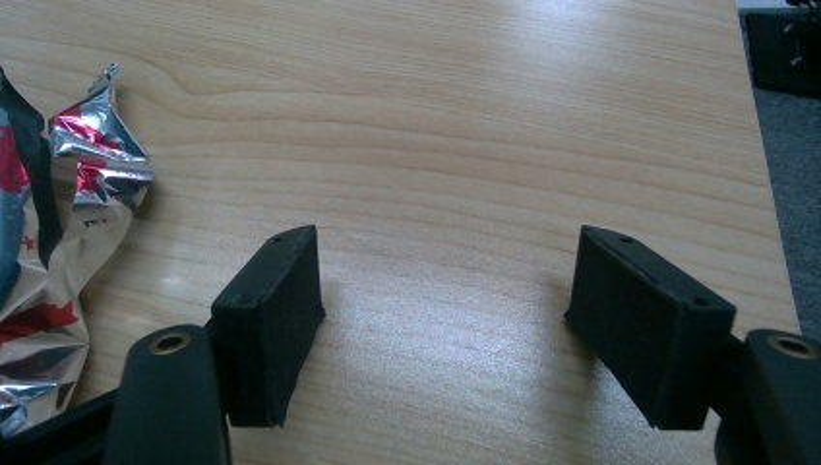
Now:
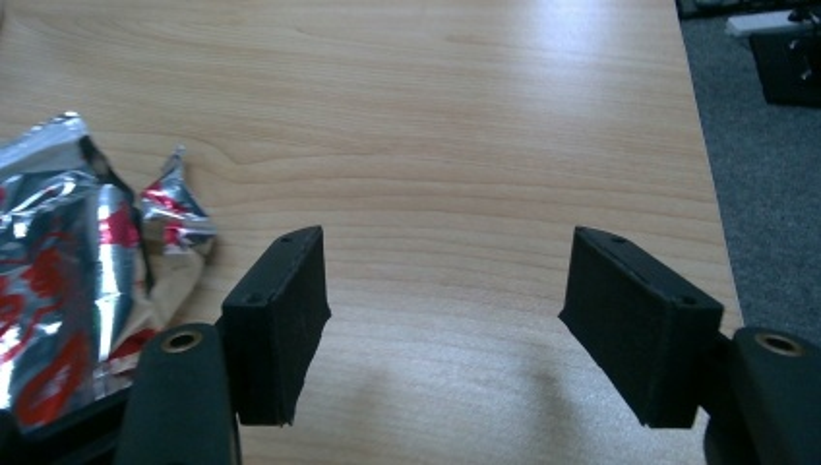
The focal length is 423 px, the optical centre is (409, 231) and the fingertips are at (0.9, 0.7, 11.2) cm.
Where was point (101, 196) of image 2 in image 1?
out of view
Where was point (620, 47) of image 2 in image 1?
out of view
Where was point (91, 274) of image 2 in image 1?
out of view
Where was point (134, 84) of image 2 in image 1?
out of view
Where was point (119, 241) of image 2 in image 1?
[1, 183]
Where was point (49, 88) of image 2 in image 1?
out of view
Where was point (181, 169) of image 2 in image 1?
[111, 93]
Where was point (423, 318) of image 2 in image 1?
[414, 306]
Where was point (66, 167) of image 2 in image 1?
out of view
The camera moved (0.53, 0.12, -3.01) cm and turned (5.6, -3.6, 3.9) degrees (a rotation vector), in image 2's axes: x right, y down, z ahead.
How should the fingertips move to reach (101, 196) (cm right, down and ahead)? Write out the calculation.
Same point in image 1: out of view, so can't triangulate
Depth ~ 12.9 cm
Right of the camera = (x - centre x) * depth / focal length = (101 - 409) * 12.9 / 423 = -9.4 cm
Down from the camera = (y - centre y) * depth / focal length = (196 - 231) * 12.9 / 423 = -1.1 cm
Offset = (right, down, depth) - fingertips = (-9.4, -1.1, 12.9) - (0.9, 0.7, 11.2) = (-10.3, -1.8, 1.7) cm
If I closed now, would that point be between the fingertips? no
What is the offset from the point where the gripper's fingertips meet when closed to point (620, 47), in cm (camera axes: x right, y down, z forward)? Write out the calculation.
Same point in image 1: out of view, so can't triangulate
Depth ~ 20.8 cm
Right of the camera ~ 10.5 cm
Down from the camera ~ -9.2 cm
Offset = (right, down, depth) - fingertips = (10.5, -9.2, 20.8) - (0.9, 0.7, 11.2) = (9.6, -9.9, 9.6) cm
If I closed now, would that point be between the fingertips? no
